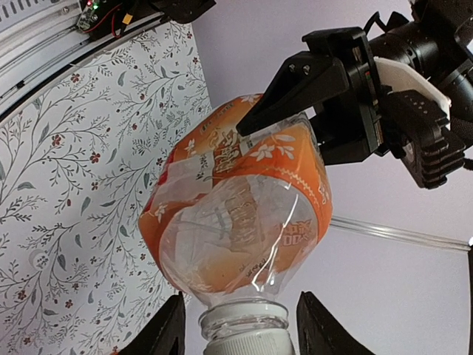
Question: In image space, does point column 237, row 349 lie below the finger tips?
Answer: yes

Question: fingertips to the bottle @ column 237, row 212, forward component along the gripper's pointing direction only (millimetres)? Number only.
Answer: 17

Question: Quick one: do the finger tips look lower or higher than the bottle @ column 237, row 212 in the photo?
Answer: lower

